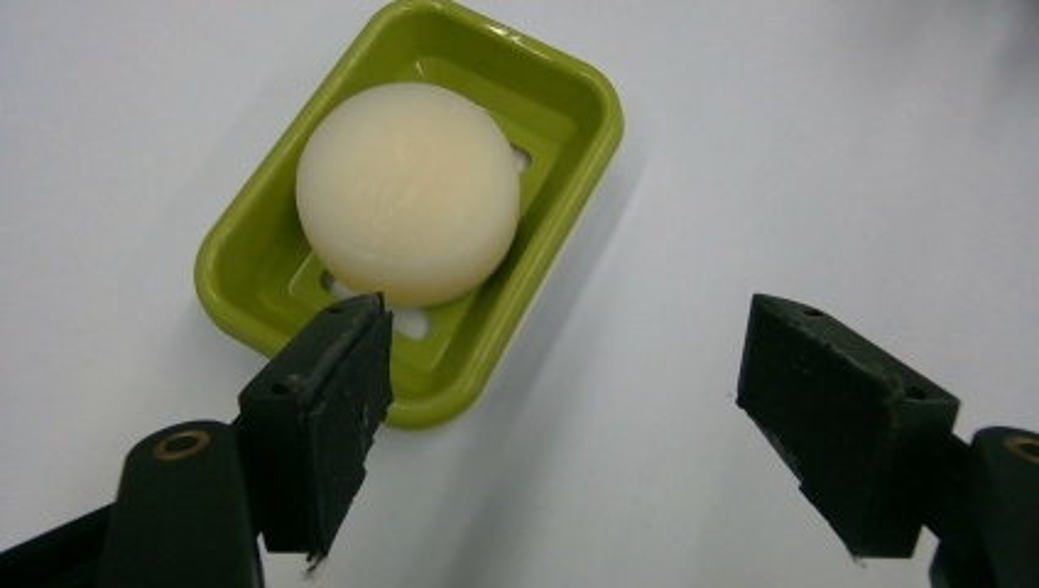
Input: I'm wondering whether the round cream soap is less wide than 3 cm. Answer yes or no.
Output: no
Input: What is the depth value of the round cream soap (cm)? Round it. Digits only.
Output: 15
